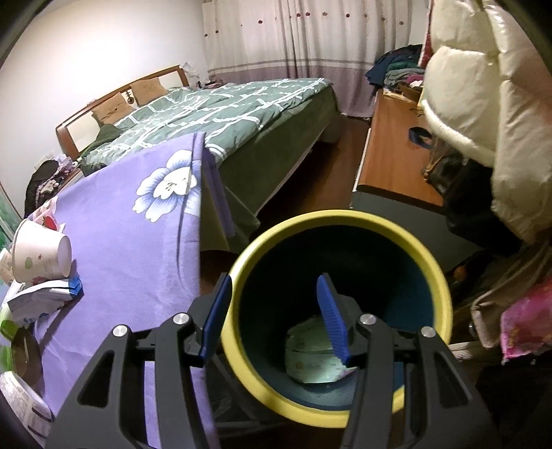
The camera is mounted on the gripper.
Query: distance from camera to the yellow-rimmed bin at 337,221? [inches] No need to be exact.
Result: 10 inches
Query: Please estimate how far the surface at 258,331 lies from the yellow-rimmed bin at 337,221. [inches] No need to be exact.
Result: 7 inches
Query: Distance of the surface at 238,96 from the lens? [inches] No need to be exact.
Result: 55 inches
Query: camera to the surface at 397,139 distance pls
[inches] No need to be exact.
Result: 26 inches
Query: Determine the additional camera distance of the surface at 351,80 over the surface at 195,167. [inches] No need to be exact.
Result: 68 inches
Query: Depth of the surface at 435,321 from the viewer? [inches] No need to be exact.
Result: 6 inches
Query: depth from camera for the surface at 347,135
[inches] No need to be exact.
Result: 81 inches
